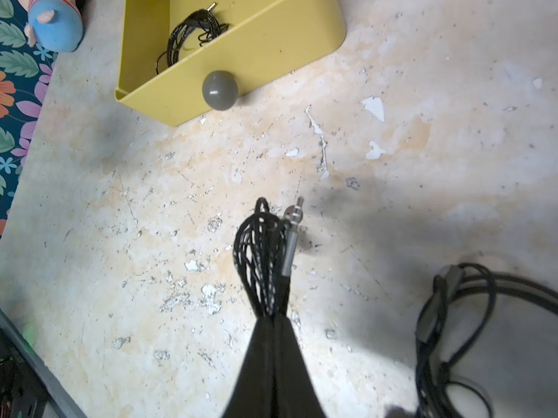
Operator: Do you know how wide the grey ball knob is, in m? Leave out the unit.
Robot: 0.027
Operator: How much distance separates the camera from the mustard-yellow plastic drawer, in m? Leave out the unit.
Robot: 0.153
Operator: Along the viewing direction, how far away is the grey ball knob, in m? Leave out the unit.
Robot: 0.192
